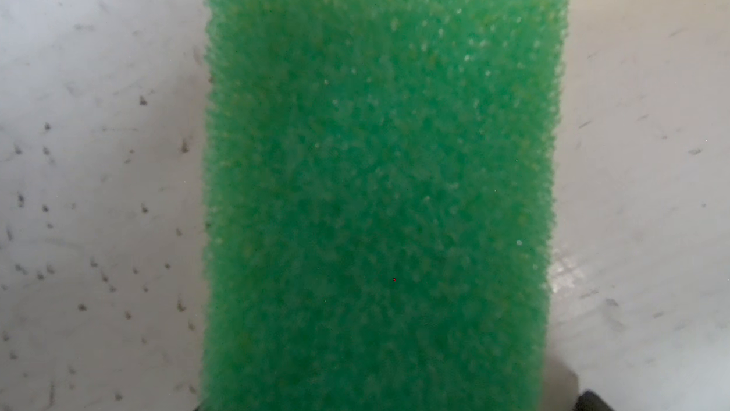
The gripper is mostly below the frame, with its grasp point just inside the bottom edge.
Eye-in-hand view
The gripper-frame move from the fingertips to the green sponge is 0.2 cm to the left, 7.0 cm up and 1.3 cm forward.
